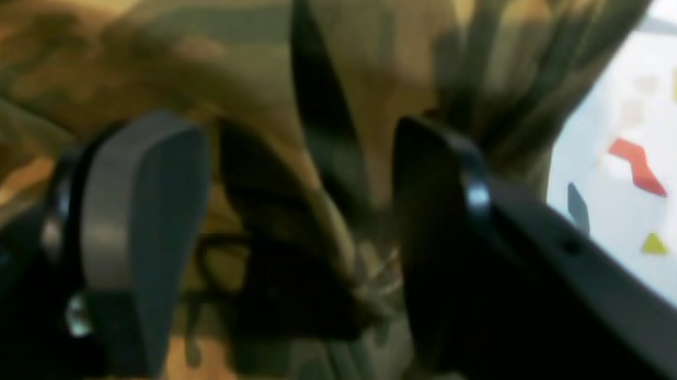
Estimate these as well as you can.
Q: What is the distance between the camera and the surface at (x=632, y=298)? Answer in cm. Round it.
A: 7 cm.
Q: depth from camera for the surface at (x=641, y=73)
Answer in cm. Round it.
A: 19 cm.
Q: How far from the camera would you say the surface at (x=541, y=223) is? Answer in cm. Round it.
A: 8 cm.
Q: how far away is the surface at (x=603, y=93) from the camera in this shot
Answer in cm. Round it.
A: 19 cm.
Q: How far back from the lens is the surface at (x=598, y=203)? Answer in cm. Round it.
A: 19 cm.
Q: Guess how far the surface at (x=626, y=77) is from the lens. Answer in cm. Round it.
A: 19 cm.
